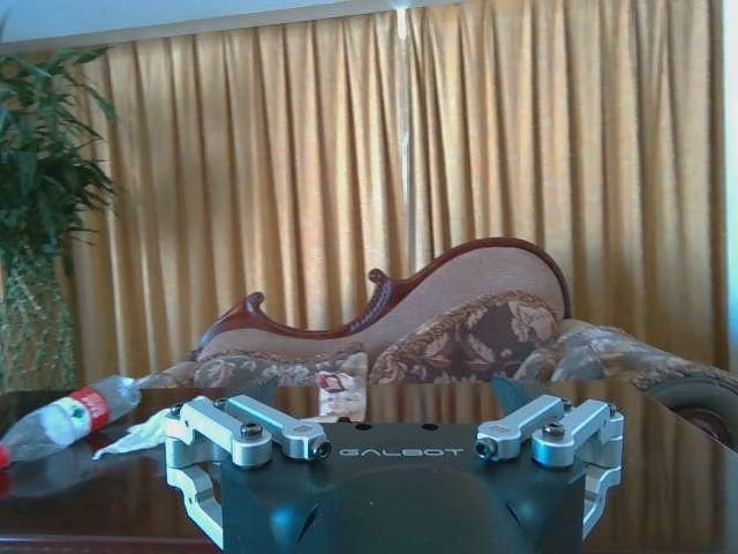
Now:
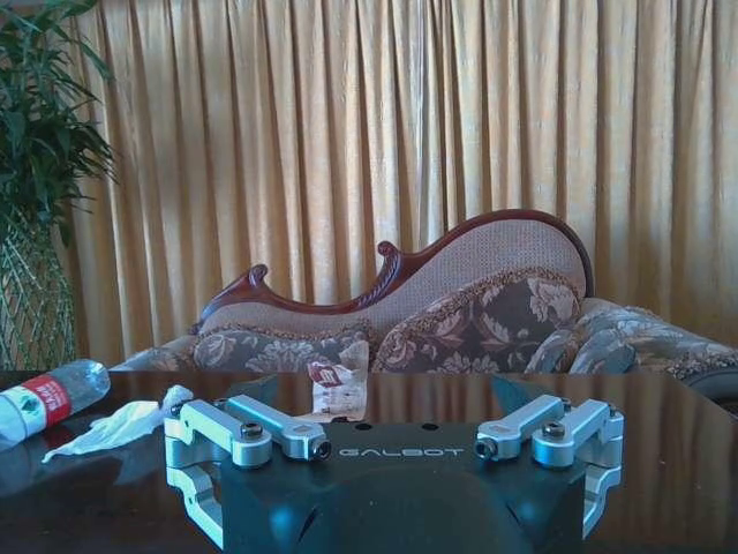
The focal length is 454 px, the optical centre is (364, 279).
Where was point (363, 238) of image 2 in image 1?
[355, 266]
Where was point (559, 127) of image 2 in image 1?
[536, 161]
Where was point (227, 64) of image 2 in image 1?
[224, 104]
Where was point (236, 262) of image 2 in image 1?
[232, 291]
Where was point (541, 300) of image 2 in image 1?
[522, 322]
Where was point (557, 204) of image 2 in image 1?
[536, 232]
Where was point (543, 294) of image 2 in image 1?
[524, 316]
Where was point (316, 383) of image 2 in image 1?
[322, 390]
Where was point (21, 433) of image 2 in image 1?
[69, 437]
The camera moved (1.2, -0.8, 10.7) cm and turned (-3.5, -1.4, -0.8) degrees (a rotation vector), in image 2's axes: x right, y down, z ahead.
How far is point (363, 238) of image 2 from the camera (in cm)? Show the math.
Match in image 1: (355, 266)
Lens distortion: small
Without the rotation = (355, 266) rotated by (3.5, 1.4, 0.8) degrees = (366, 238)
Parallax in x = 366 − 363 = 3 px, too small to triangulate
Depth ≈ 242.2 cm
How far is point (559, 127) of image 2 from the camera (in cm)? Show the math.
Match in image 1: (536, 161)
Lens distortion: small
Without the rotation = (536, 161) rotated by (3.5, 1.4, 0.8) degrees = (554, 132)
Parallax in x = 554 − 559 = -5 px, too small to triangulate
Depth ≈ 225.7 cm
